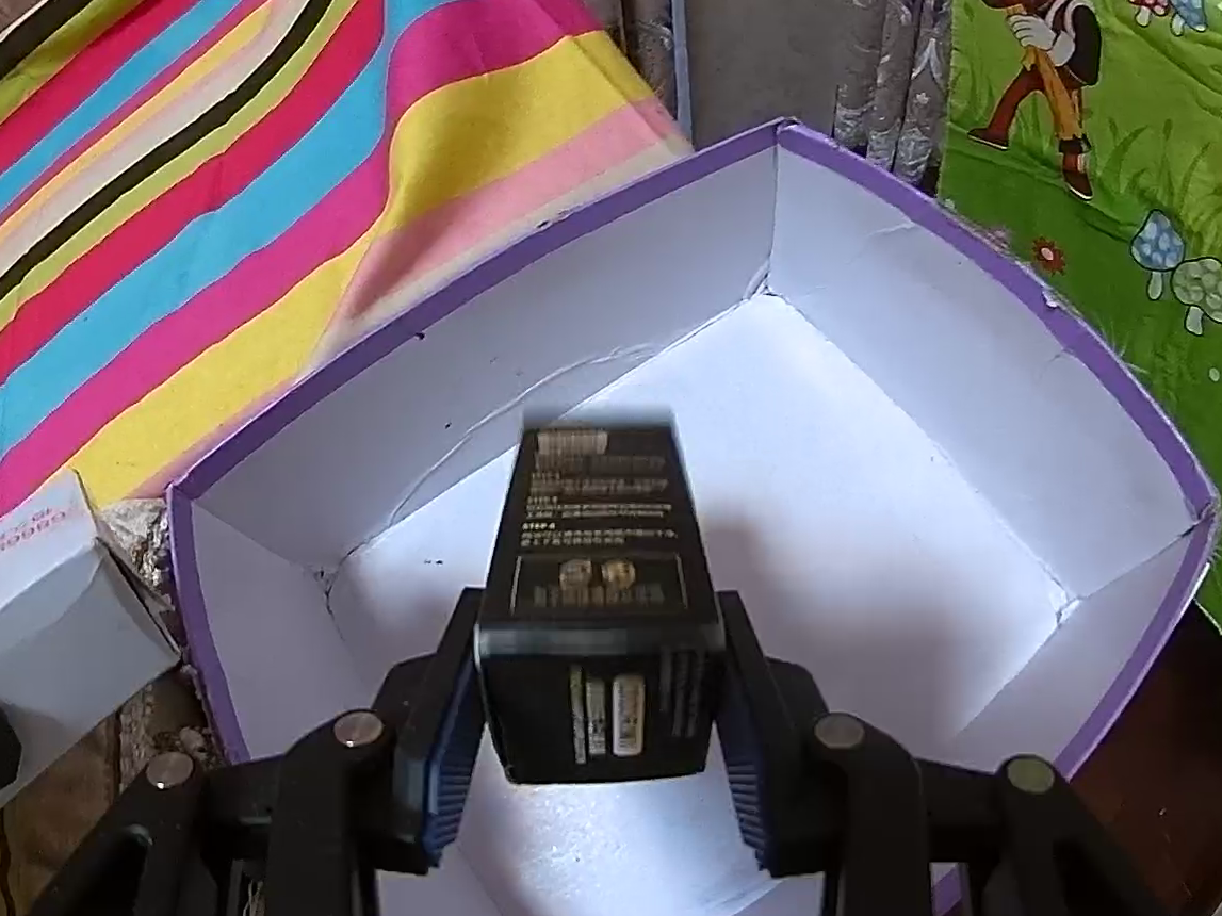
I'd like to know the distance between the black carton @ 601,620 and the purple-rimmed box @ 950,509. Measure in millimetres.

roughly 237 millimetres

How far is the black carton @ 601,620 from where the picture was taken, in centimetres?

It's about 9.4 centimetres away.

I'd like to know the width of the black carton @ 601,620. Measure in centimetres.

roughly 3.6 centimetres

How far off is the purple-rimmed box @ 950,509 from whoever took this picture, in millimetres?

270 millimetres, roughly.

